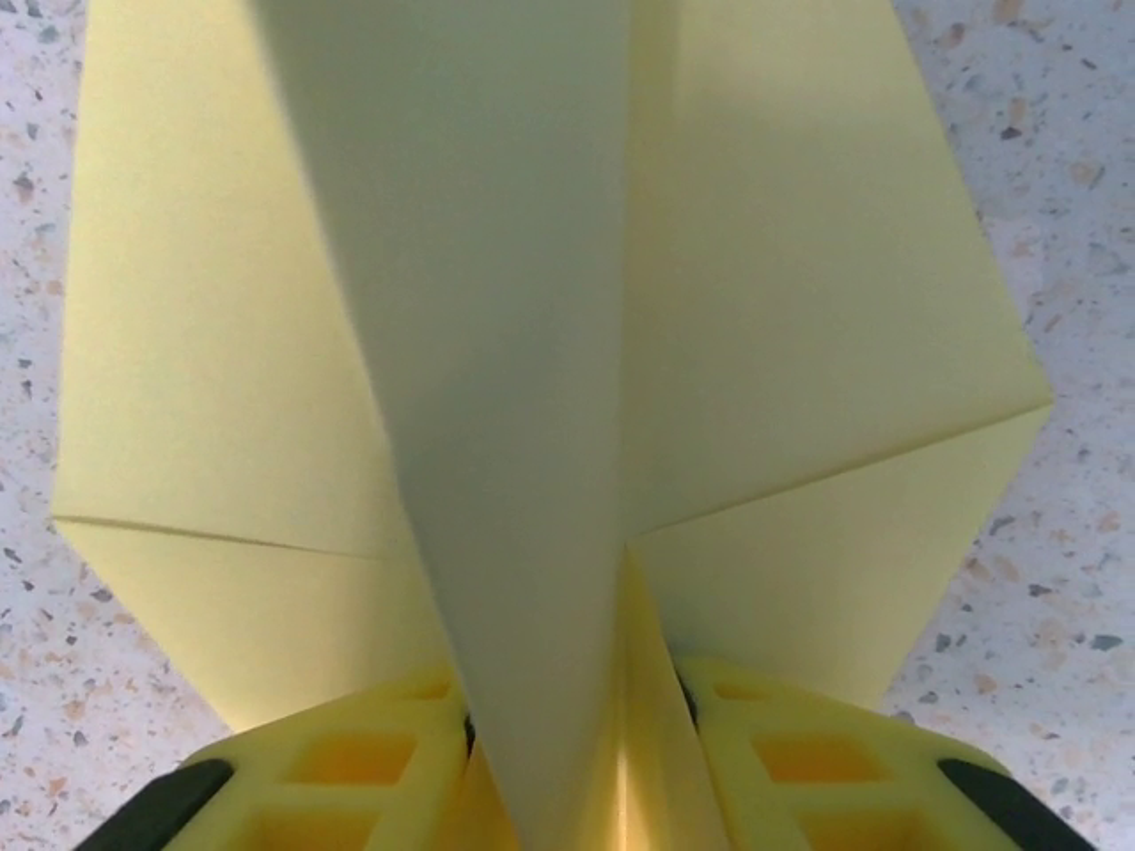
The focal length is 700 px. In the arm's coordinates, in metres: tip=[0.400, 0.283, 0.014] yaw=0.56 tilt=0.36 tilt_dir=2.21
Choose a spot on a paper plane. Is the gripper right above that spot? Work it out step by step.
Paper plane: at (798, 302)
Going straight down, the gripper lands at: (580, 690)
Gap right in the picture: about 0.027 m
Gap up in the picture: about 0.050 m
Picture right, in the arm's axes = (cos(yaw), sin(yaw)) = (cos(0.56), sin(0.56)) = (0.847, 0.531)
Picture up, in the arm's axes = (-sin(yaw), cos(yaw)) = (-0.531, 0.847)
Move = gap right * picture right + gap up * picture up = 0.027 * (0.847, 0.531) + 0.050 * (-0.531, 0.847) = (-0.004, 0.057) m
New position = tip + move = (0.400, 0.283) + (-0.004, 0.057) = (0.396, 0.340) m
Length of the move = sqrt((-0.004)^2 + 0.057^2) = 0.057 m
Lined up (within 0.02 m)? 0.057 >= 0.02, so no
